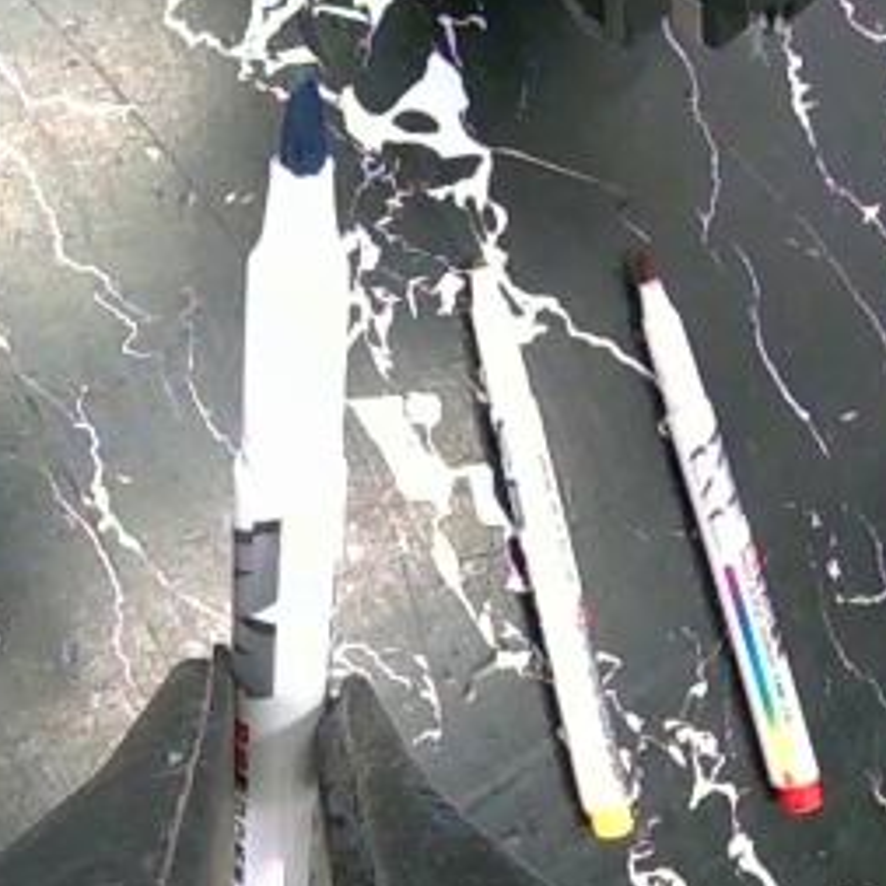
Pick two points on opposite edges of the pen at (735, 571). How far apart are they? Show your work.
Real size ≈ 13.3 cm
Opposite edges: (646, 256), (805, 815)
Size in pixels = sqrt((805 - 646)^2 + (815 - 256)^2) = 581 px
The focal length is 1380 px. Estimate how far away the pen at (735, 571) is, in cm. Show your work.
Distance = focal length * real size / size in pixels = 1380 * 13.3 / 581 = 31.6 cm
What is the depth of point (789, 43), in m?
0.307
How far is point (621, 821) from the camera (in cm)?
30.3
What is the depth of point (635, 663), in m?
0.311
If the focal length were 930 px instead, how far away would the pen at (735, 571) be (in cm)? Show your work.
Distance = focal length * real size / size in pixels = 930 * 13.3 / 581 = 21.3 cm
